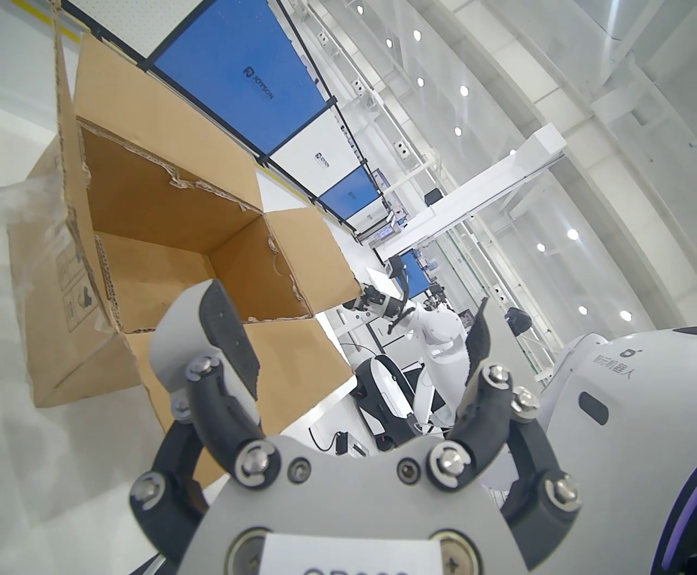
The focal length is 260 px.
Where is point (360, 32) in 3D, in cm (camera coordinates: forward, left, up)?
(591.2, -16.0, 613.6)

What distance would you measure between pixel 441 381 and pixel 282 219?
1.551ft

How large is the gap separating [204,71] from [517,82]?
4595mm

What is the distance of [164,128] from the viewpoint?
32.9cm

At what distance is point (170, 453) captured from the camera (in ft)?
0.246

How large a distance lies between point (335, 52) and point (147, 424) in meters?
7.333

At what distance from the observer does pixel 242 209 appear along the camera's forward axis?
0.456 m

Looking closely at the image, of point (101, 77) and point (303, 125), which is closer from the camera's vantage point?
point (101, 77)

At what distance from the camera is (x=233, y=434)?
0.222 feet

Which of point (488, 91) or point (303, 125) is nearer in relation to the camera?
point (303, 125)

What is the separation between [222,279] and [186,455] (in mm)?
500

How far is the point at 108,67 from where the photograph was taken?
0.269 m

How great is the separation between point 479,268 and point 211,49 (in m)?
6.559

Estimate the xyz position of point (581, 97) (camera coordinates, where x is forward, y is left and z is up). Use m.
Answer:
(3.629, -3.512, 2.931)

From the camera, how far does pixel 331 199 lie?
4840 mm

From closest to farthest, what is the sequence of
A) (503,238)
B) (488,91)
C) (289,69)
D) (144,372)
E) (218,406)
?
1. (218,406)
2. (144,372)
3. (289,69)
4. (488,91)
5. (503,238)

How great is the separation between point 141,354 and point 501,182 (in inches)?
225.17

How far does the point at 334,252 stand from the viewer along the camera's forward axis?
1.888ft

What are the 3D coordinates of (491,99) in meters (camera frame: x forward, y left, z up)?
(4.576, -2.545, 3.461)

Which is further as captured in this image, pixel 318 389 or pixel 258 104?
pixel 258 104

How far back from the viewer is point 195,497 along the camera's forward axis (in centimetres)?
7.1

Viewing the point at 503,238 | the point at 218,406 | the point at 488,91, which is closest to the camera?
the point at 218,406

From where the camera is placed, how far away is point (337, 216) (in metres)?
5.660
